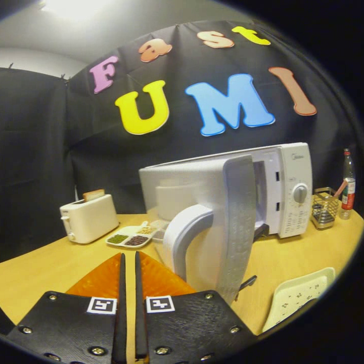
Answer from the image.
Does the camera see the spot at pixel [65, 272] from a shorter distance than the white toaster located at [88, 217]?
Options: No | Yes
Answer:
Yes
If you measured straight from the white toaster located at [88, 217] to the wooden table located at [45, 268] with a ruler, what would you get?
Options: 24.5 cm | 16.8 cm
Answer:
24.5 cm
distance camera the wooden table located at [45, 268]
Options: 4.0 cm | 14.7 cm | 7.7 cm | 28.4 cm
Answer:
28.4 cm
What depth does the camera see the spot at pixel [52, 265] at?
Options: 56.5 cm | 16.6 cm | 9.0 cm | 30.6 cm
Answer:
30.6 cm
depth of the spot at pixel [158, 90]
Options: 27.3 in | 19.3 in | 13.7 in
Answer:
27.3 in
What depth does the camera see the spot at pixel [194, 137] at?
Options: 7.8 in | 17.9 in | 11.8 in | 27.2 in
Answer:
27.2 in
